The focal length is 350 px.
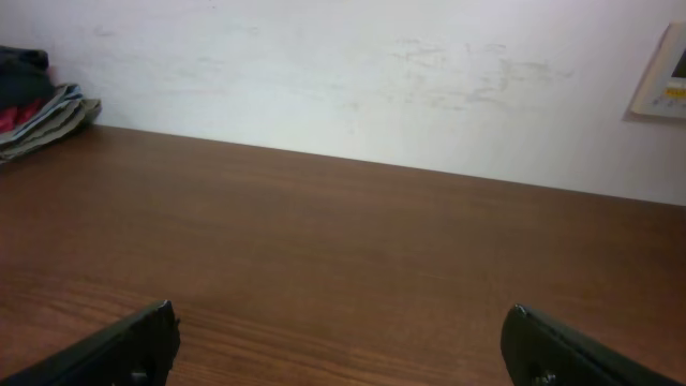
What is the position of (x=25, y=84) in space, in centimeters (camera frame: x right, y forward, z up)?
(-51.2, 56.1, 17.5)

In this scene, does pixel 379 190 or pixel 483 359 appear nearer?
pixel 483 359

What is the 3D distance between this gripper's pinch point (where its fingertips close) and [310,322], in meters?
0.23

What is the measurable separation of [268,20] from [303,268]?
413 millimetres

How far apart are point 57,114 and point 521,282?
780 mm

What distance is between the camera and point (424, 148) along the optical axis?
604 millimetres

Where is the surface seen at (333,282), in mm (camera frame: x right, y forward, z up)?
(-6, 356, -93)

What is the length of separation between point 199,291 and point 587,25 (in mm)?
590

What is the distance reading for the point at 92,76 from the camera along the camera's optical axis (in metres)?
0.66

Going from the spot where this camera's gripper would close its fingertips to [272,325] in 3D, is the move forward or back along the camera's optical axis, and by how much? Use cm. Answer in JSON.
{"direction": "forward", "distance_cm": 20.9}

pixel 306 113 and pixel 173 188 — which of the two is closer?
pixel 173 188

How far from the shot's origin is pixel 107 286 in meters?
0.33

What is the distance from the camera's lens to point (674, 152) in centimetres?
52.8

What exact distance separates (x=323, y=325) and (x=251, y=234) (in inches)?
6.21

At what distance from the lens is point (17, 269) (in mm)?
339

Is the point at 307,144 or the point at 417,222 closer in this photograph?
the point at 417,222

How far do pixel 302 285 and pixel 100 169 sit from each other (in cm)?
40.2

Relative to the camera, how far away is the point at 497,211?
1.661 feet

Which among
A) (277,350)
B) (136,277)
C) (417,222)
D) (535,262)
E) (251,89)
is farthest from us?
(251,89)

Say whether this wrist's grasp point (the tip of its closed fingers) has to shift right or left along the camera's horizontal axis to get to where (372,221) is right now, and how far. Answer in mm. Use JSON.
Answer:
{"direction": "right", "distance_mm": 43}

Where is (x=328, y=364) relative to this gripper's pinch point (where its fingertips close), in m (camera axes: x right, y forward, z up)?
(-0.009, 0.180, -0.102)

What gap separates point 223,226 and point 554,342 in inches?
15.78

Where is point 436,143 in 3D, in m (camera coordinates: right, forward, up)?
(0.166, 0.596, 0.083)

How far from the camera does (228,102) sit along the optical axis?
63.8 cm

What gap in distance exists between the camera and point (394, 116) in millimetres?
589

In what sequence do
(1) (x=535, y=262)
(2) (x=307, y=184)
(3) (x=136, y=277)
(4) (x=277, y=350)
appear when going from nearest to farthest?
1. (4) (x=277, y=350)
2. (3) (x=136, y=277)
3. (1) (x=535, y=262)
4. (2) (x=307, y=184)

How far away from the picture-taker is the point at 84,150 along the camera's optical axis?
59.1 centimetres
